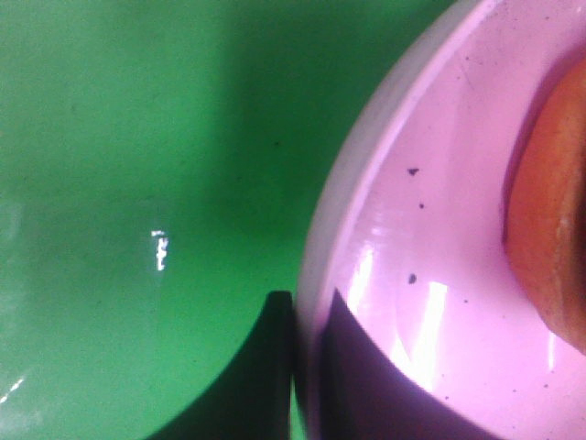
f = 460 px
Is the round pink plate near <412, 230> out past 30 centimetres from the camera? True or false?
False
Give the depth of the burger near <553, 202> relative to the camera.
12.8 centimetres
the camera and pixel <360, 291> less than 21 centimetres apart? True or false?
True
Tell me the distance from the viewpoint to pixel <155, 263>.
14.6 centimetres
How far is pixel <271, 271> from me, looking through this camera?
16.1 centimetres
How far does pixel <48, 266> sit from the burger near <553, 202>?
14.5 centimetres
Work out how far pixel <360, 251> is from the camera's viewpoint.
11.9 centimetres
